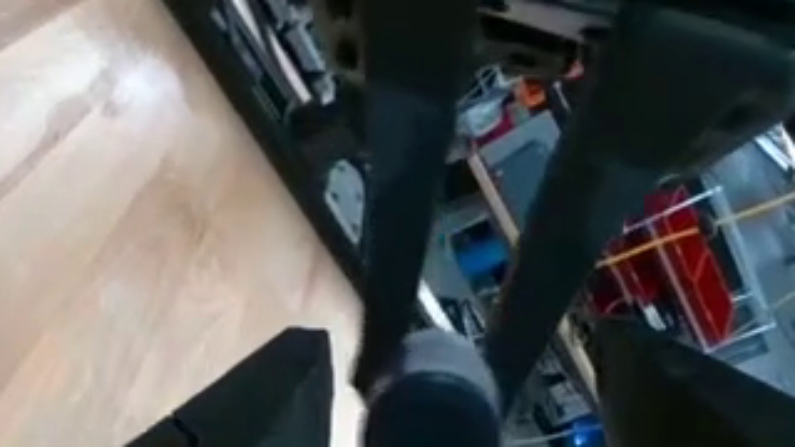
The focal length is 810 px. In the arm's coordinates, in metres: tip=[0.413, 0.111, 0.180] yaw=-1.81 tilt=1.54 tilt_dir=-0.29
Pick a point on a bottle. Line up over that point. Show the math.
Bottle: at (426, 425)
Where the gripper would land: (442, 356)
Offset right in the picture ≈ 0.004 m
Offset up in the picture ≈ -0.007 m
Picture right, in the arm's axes = (cos(yaw), sin(yaw)) = (cos(-1.81), sin(-1.81)) = (-0.237, -0.972)
Picture up, in the arm's axes = (-sin(yaw), cos(yaw)) = (0.972, -0.237)
Move = offset right × picture right + offset up × picture up = 0.004 × (-0.237, -0.972) + (-0.007) × (0.972, -0.237) = (-0.008, -0.002) m
New position = tip + move = (0.413, 0.111) + (-0.008, -0.002) = (0.405, 0.109) m
Length of the move = √((-0.008)² + (-0.002)²) = 0.008 m
Lined up to begin with (within 0.02 m)? 0.008 < 0.02, so yes
